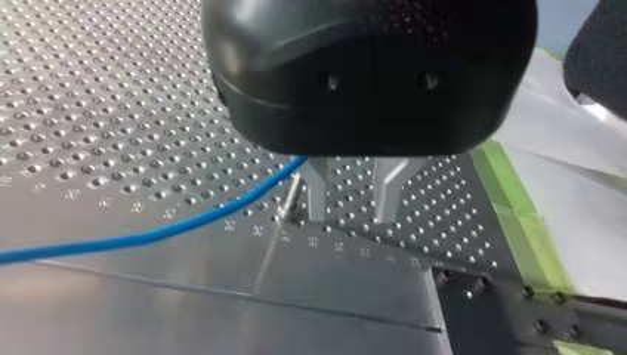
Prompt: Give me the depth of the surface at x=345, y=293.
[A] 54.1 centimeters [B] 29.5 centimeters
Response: B

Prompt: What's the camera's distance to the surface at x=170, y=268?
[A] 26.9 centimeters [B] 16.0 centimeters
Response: A

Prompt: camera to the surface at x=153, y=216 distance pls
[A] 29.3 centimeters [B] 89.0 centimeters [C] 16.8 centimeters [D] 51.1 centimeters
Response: A

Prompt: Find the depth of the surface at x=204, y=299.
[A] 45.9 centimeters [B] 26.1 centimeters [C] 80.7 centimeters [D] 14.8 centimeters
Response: B

